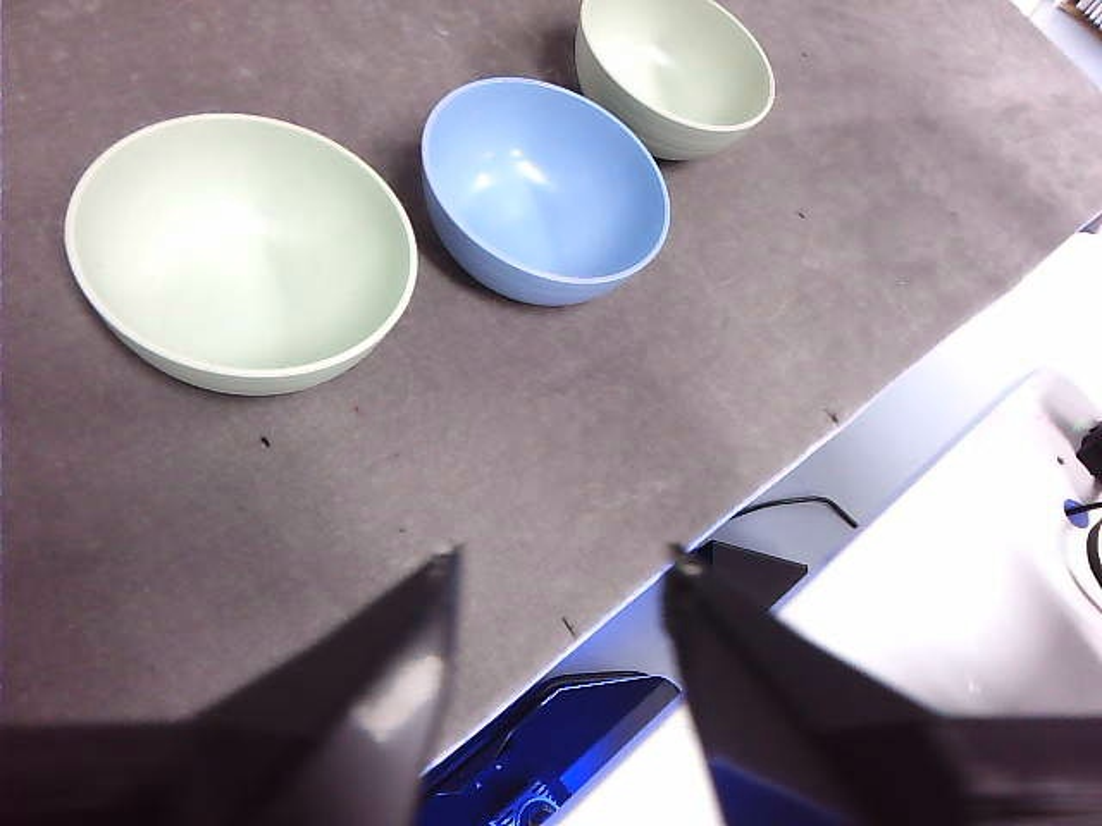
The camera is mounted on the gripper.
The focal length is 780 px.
> Does the pale green bowl at (238, 248) have a width larger than 20cm?
a: No
b: Yes
a
> Distance from camera: which is greater, the blue bowl at (548, 202) or the pale green bowl at (238, 248)?
a: the blue bowl
b: the pale green bowl
a
